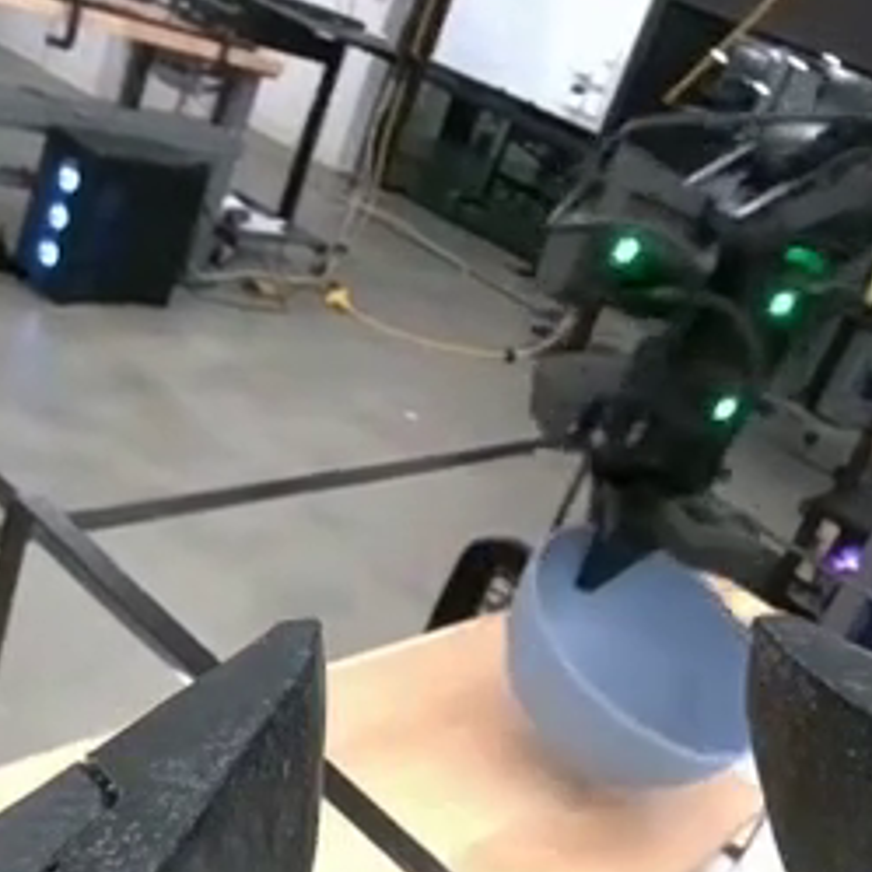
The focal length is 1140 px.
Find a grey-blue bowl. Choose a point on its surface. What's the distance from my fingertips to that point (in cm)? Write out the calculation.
Where the fingertips would meet: at (539, 671), depth ≈ 11.0 cm
Grey-blue bowl: at (628, 653), depth ≈ 63.7 cm
Forward = object depth - fingertip depth = 63.7 - 11.0 = 52.7 cm
Right of the fingertips ≈ 9.9 cm
Down from the fingertips ≈ 8.2 cm
Straight-line distance = √(forward² + right² + down²) = √(52.7² + 9.9² + 8.2²) = 54.2 cm
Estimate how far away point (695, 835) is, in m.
0.595
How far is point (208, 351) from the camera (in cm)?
340.7
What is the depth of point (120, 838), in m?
0.064
